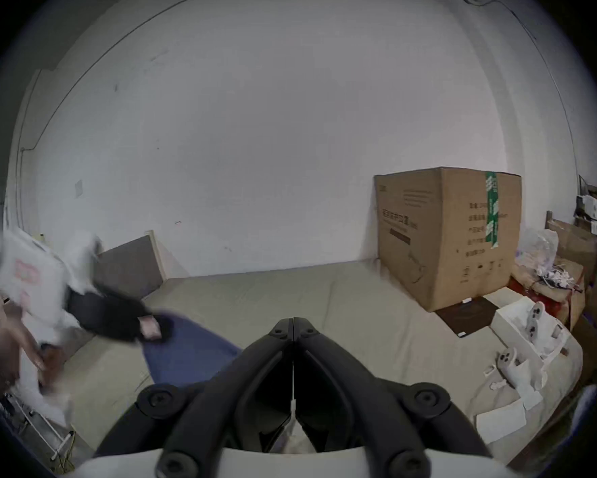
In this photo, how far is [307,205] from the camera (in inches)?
42.47

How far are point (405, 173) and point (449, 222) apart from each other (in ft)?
0.95

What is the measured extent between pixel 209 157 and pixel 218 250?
0.59 metres

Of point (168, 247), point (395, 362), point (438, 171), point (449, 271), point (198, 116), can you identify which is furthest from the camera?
point (168, 247)

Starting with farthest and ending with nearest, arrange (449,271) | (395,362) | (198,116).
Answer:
(198,116)
(449,271)
(395,362)

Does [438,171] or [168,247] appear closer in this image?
[438,171]

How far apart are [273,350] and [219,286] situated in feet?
3.44

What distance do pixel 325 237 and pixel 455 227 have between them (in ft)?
2.40

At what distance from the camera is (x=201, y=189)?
106.3 centimetres

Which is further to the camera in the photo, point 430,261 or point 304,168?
point 304,168

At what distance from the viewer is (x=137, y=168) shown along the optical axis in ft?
3.33

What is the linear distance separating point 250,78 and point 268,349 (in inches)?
52.64

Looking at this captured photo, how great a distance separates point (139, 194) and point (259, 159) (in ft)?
3.14

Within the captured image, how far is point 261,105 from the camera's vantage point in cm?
93.2

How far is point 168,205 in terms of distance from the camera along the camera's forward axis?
3.566 ft

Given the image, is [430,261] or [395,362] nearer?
[395,362]

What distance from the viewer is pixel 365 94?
892 mm

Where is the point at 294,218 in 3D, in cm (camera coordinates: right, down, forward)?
(-2.0, -11.9, 109.9)

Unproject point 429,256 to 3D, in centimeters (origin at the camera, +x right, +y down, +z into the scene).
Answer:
(45.4, 5.8, 56.6)

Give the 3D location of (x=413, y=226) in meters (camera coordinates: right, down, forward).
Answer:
(0.452, -0.048, 0.666)

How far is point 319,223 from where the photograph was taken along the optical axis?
1.10m

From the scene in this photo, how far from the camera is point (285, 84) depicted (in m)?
0.89

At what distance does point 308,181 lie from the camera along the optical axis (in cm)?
104.7
